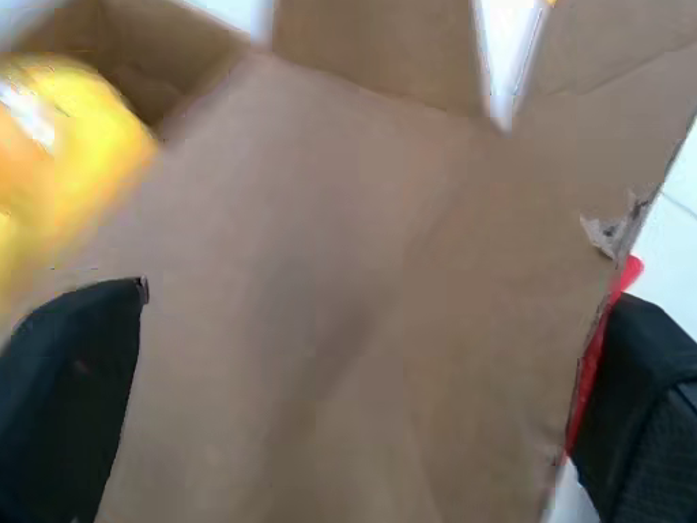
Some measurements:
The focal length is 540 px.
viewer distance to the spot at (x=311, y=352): 149 mm
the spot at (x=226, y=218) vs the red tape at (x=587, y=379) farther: the spot at (x=226, y=218)
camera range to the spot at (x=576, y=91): 97 mm
